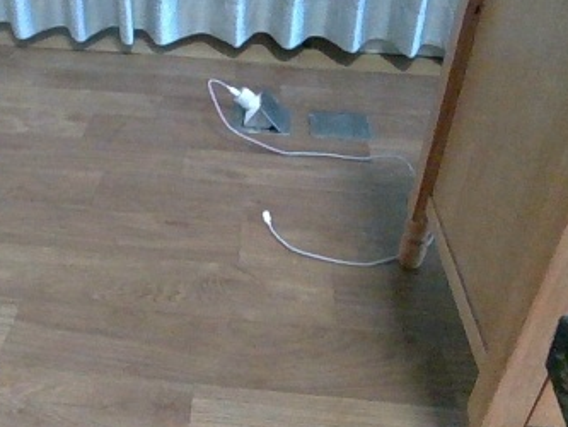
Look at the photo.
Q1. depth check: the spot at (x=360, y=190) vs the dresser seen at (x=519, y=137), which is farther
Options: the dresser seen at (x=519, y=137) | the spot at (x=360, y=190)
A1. the spot at (x=360, y=190)

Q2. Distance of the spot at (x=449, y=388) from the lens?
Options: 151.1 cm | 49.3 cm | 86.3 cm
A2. 86.3 cm

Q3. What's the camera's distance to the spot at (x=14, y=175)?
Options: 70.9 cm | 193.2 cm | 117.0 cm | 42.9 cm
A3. 117.0 cm

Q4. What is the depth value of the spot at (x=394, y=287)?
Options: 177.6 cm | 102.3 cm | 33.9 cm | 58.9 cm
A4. 102.3 cm

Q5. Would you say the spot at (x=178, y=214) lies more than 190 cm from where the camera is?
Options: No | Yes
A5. No

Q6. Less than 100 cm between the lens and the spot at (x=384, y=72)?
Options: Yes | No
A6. No

